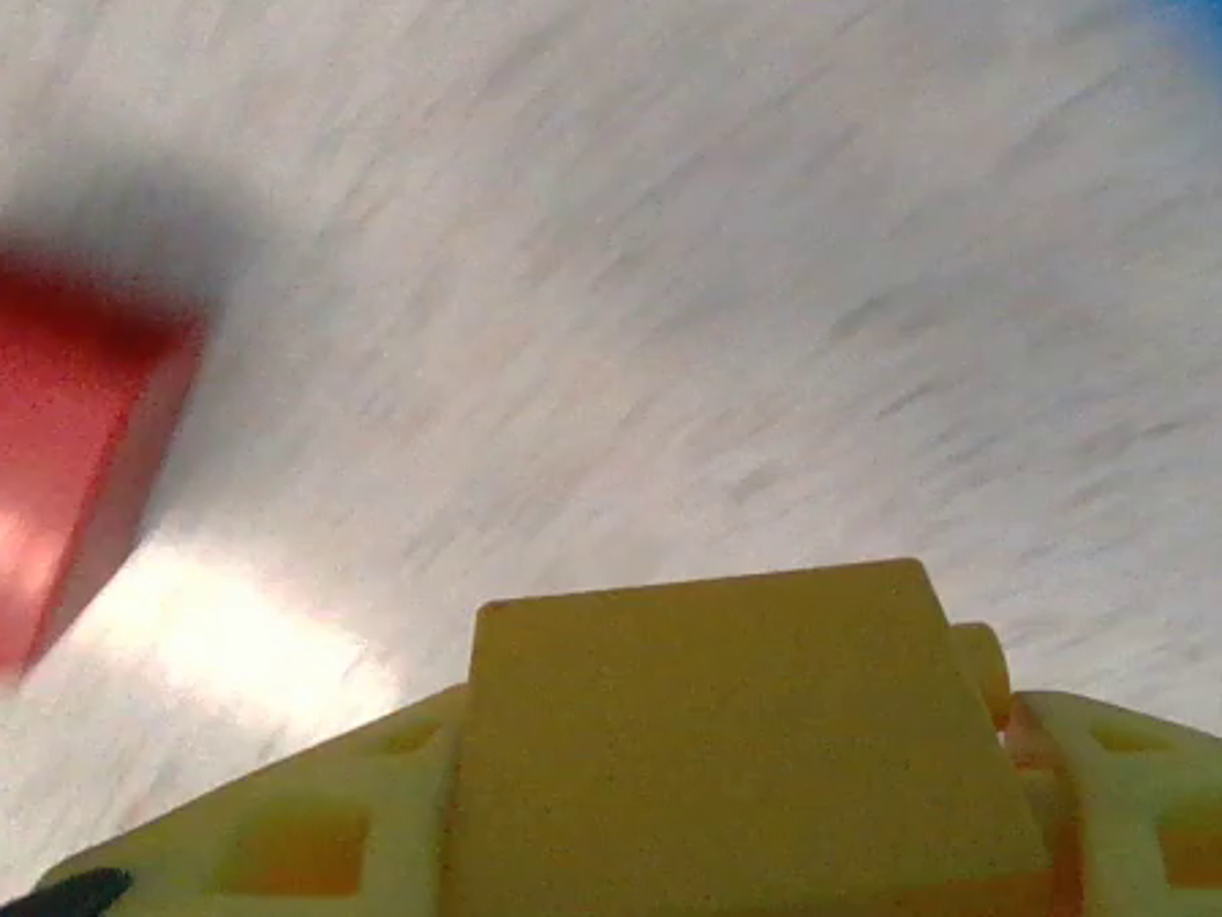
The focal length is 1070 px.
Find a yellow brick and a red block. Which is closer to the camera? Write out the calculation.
Yellow brick: pixel (738, 787), depth ≈ 6.9 cm
Red block: pixel (31, 393), depth ≈ 11.3 cm
Depths: 6.9 < 11.3
Closer: yellow brick
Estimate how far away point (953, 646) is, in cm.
8.2
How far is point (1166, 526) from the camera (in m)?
0.184
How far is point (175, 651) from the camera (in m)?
0.155
